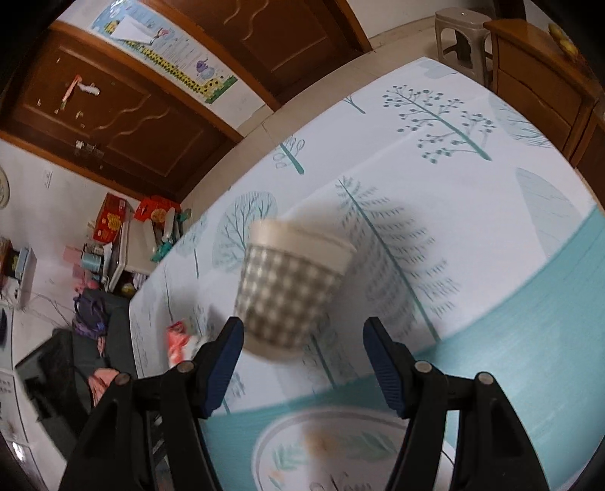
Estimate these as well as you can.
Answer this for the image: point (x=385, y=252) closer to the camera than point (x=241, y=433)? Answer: Yes
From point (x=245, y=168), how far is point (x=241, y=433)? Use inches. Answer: 56.9
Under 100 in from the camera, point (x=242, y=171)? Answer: Yes
